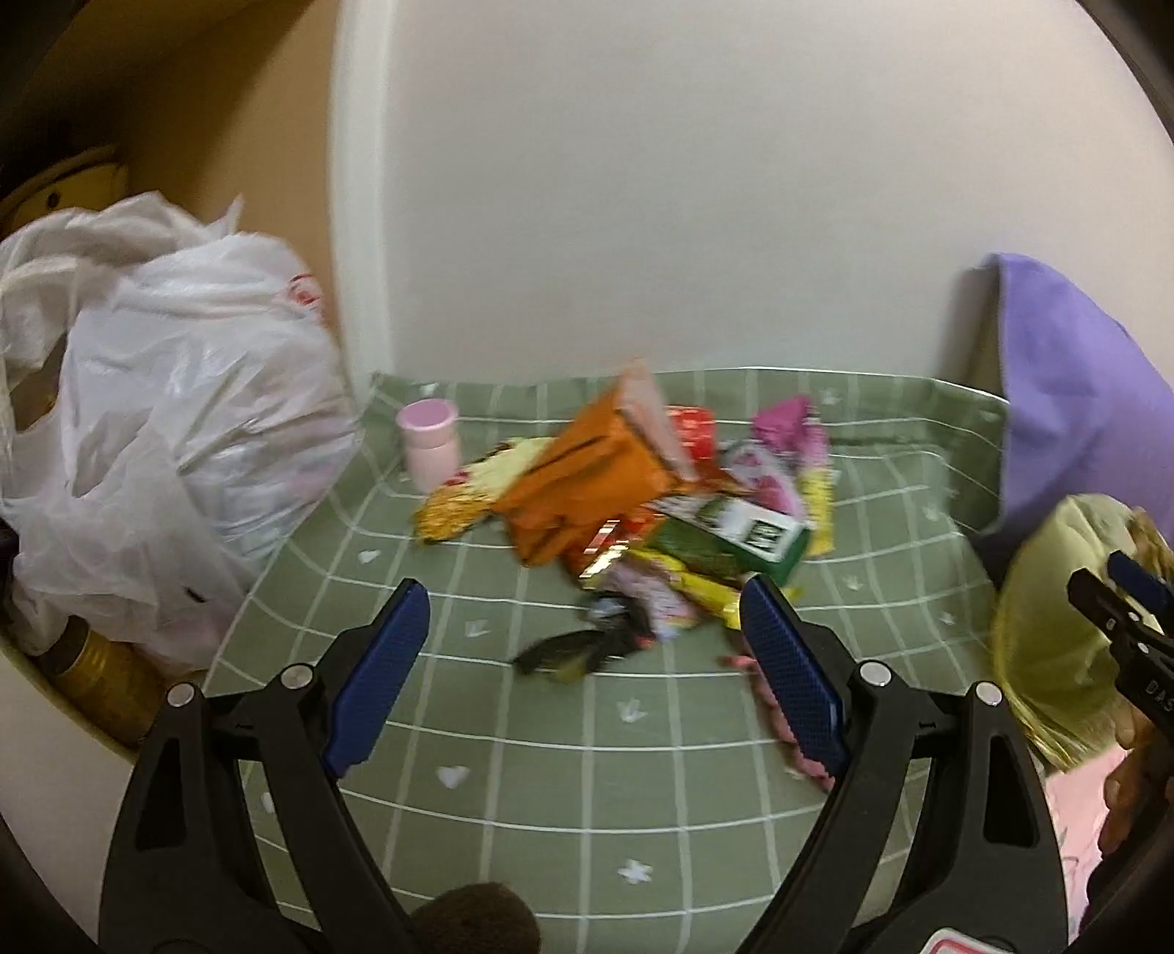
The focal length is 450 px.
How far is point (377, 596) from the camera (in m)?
0.284
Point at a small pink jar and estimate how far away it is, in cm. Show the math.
Pixel: (430, 441)
Edges: (403, 451), (459, 439)
Size in pixels = √((459 − 403)² + (451 − 439)²) = 57 px
Physical size ≈ 4.8 cm
Depth = focal length × physical size / size in pixels = 450 × 4.8 / 57 = 37.9 cm
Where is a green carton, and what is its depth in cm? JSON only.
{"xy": [734, 536], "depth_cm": 29.4}
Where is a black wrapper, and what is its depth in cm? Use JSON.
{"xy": [580, 650], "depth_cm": 25.5}
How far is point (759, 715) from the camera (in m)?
0.229
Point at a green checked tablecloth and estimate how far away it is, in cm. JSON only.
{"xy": [514, 742], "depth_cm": 21.3}
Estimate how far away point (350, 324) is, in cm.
33.8
